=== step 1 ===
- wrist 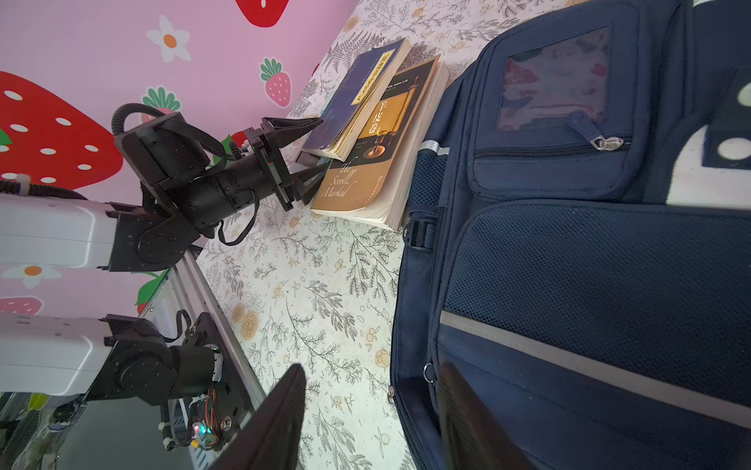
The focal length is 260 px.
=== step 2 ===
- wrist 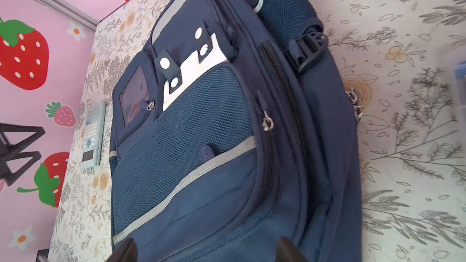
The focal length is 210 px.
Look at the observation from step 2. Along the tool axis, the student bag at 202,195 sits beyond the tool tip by 6.5 cm.
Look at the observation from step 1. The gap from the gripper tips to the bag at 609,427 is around 14.3 cm.
